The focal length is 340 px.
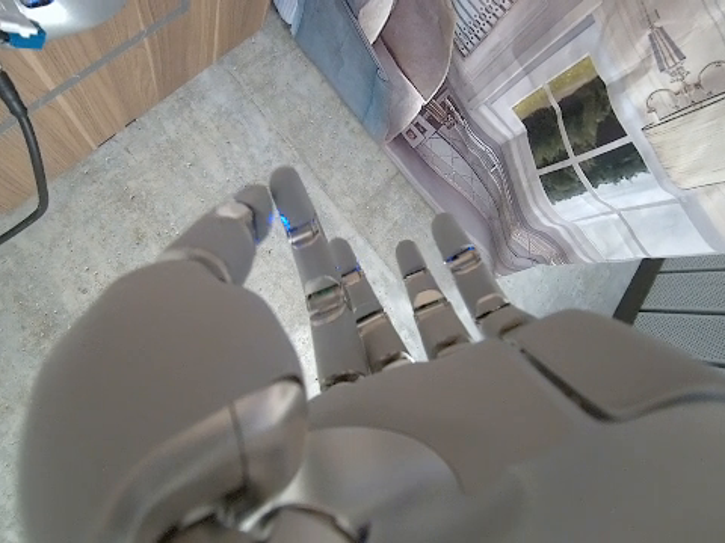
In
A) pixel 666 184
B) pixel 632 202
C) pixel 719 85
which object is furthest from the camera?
pixel 632 202

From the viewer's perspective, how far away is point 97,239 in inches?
26.81

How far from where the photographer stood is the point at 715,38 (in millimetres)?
397

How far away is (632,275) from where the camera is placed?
4.876ft

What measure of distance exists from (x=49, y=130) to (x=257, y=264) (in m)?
0.45

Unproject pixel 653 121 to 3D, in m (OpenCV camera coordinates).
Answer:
(0.381, -0.182, 0.481)

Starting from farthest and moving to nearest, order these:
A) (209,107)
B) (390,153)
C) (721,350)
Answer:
(721,350) → (390,153) → (209,107)

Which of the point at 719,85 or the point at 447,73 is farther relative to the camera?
the point at 447,73

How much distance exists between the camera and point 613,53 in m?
0.47

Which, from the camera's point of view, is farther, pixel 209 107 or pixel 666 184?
pixel 209 107

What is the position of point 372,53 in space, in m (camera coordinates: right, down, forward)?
(0.018, -0.430, 0.737)

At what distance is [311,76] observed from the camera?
36.62 inches

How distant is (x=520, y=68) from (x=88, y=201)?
2.848ft

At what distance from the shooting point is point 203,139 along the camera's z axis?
0.79 metres

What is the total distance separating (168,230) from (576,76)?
808 millimetres

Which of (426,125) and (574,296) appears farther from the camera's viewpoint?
(574,296)

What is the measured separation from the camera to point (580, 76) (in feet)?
1.71

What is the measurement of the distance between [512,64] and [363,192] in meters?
0.48

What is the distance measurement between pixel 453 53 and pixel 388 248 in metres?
0.48

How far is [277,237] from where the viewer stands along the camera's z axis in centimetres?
85.8

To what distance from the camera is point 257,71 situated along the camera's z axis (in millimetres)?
865

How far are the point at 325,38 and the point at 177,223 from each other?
0.54m

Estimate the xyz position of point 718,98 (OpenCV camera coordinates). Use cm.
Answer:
(40.4, -18.1, 42.3)
